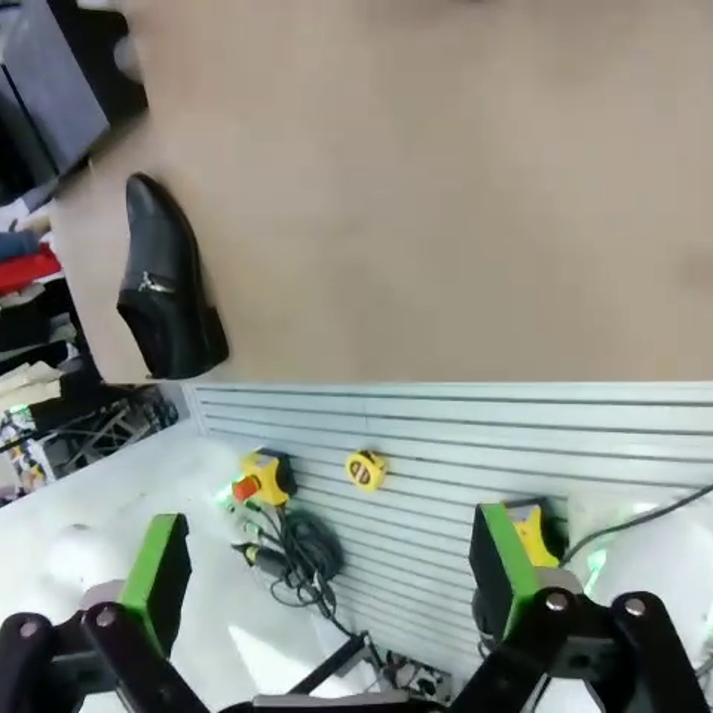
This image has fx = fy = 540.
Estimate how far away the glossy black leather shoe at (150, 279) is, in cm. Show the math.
Physical size ≈ 10.5 cm
Opposite edges: (120, 289), (200, 264)
Size in the image = √((200 − 120)² + (289 − 264)²) = 84 px
Depth = focal length × physical size ÷ size in the image = 540 × 10.5 ÷ 84 = 67.5 cm
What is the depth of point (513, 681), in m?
0.079
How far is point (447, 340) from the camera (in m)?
0.436
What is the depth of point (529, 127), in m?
0.320
